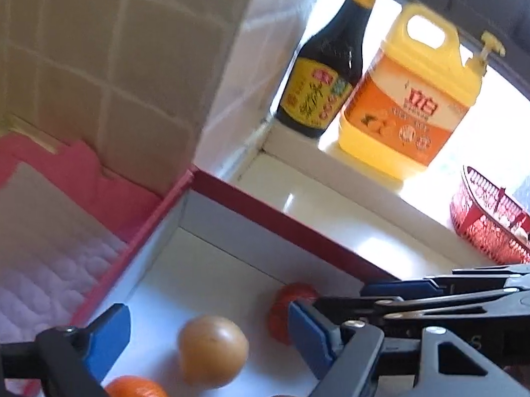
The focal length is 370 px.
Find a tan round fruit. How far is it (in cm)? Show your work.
Location: (212, 346)
Opposite edges: (178, 352), (248, 352)
Size in pixels = 248 − 178 = 70 px
Real size ≈ 3.6 cm
Depth = focal length × real size / size in pixels = 370 × 3.6 / 70 = 19.0 cm
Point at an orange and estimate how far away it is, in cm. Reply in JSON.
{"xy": [134, 394], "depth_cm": 18.0}
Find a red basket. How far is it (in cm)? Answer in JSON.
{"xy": [479, 202], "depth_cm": 38.1}
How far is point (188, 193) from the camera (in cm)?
24.9
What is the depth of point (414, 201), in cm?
44.9
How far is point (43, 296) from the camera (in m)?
0.23
